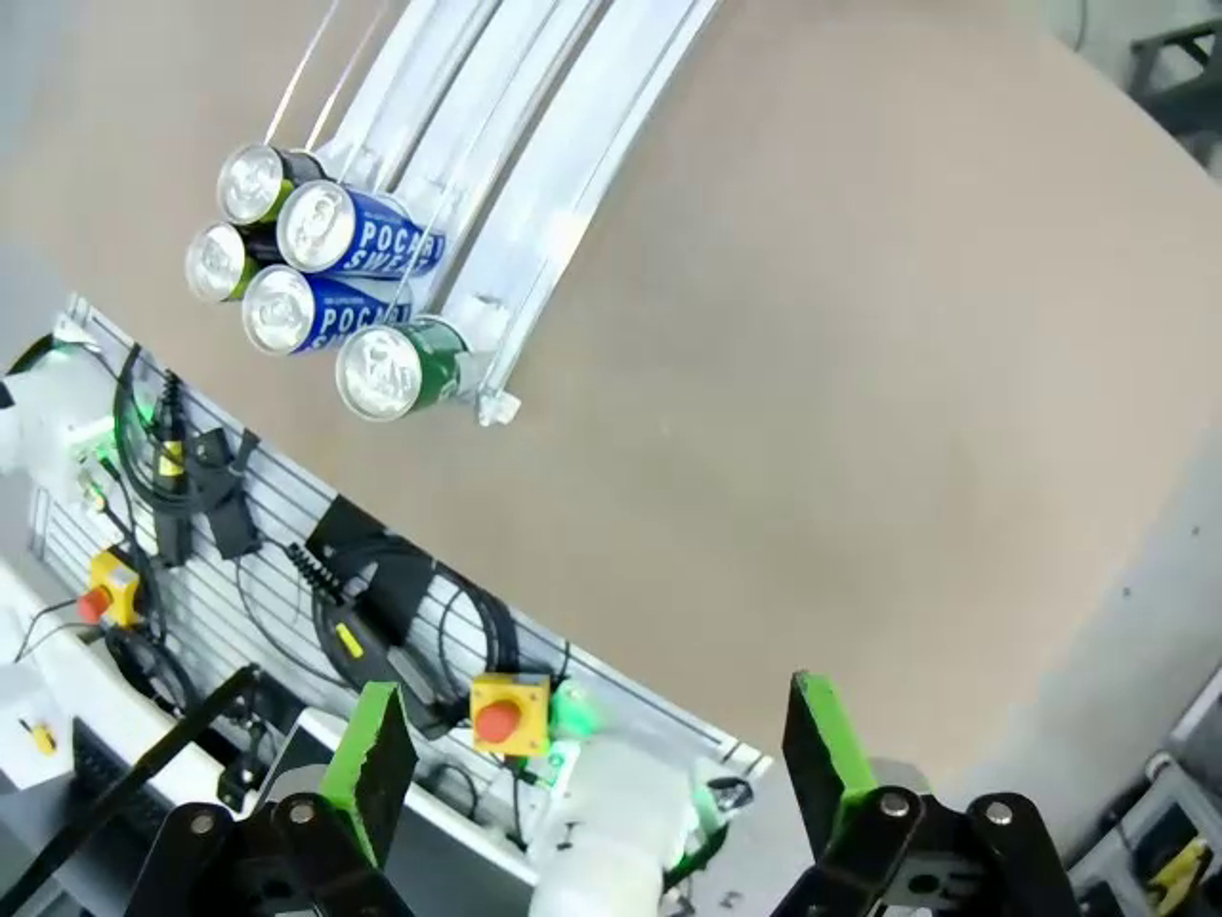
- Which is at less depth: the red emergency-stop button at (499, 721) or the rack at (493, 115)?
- The rack is nearer.
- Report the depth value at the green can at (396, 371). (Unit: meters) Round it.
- The camera is 0.35 m from the green can at (396, 371).
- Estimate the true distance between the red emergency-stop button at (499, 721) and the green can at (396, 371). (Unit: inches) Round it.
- Straight line: 15 in.
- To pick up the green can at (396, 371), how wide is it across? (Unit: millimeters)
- Close to 47 mm.
